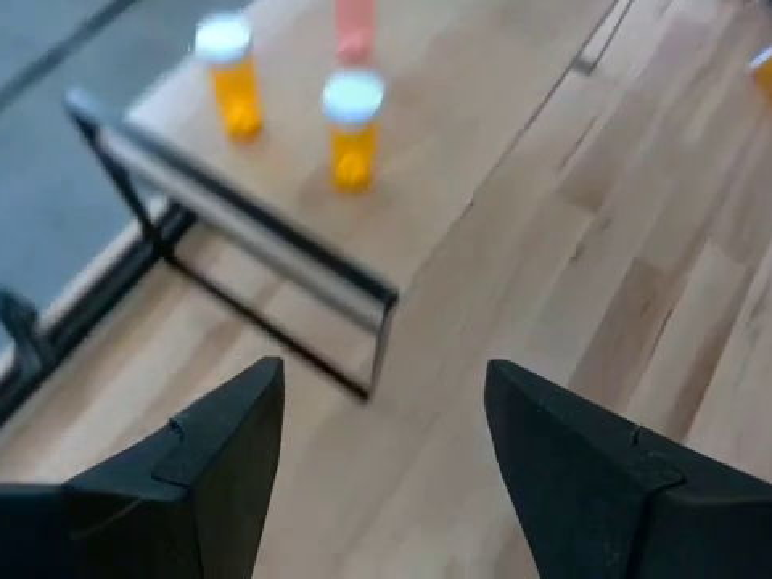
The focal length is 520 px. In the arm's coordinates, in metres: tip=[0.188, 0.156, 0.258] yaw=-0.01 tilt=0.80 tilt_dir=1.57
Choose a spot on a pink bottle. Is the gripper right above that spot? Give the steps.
Pink bottle: pixel (353, 31)
Where the gripper would land: (367, 498)
Offset right in the image: about -0.008 m
Offset up in the image: about 0.242 m
Image right, in the arm's axes = (cos(yaw), sin(yaw)) = (cos(-0.01), sin(-0.01)) = (1.000, -0.010)
Image up, in the arm's axes = (-sin(yaw), cos(yaw)) = (0.010, 1.000)
Move = offset right * image right + offset up * image up = -0.008 * (1.000, -0.010) + 0.242 * (0.010, 1.000) = (-0.006, 0.242) m
New position = tip + move = (0.188, 0.156) + (-0.006, 0.242) = (0.182, 0.398) m
Length of the move = sqrt((-0.006)^2 + 0.242^2) = 0.242 m
Lined up (within 0.02 m)? 0.242 >= 0.02, so no
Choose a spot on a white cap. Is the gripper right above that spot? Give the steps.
White cap: pixel (353, 94)
Where the gripper would land: (367, 498)
Offset right in the image: about -0.008 m
Offset up in the image: about 0.149 m
Image right, in the arm's axes = (cos(yaw), sin(yaw)) = (cos(-0.01), sin(-0.01)) = (1.000, -0.010)
Image up, in the arm's axes = (-sin(yaw), cos(yaw)) = (0.010, 1.000)
Move = offset right * image right + offset up * image up = -0.008 * (1.000, -0.010) + 0.149 * (0.010, 1.000) = (-0.007, 0.149) m
New position = tip + move = (0.188, 0.156) + (-0.007, 0.149) = (0.181, 0.305) m
Length of the move = sqrt((-0.007)^2 + 0.149^2) = 0.149 m
Lined up (within 0.02 m)? 0.149 >= 0.02, so no
